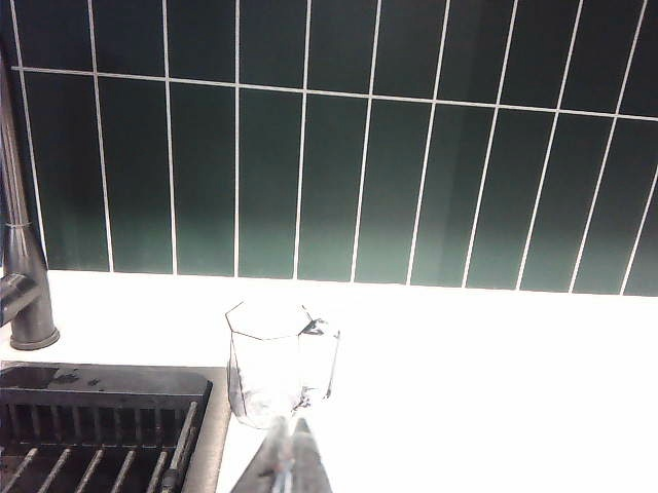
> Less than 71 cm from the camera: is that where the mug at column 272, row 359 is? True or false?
true
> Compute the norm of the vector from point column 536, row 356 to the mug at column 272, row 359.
364 mm
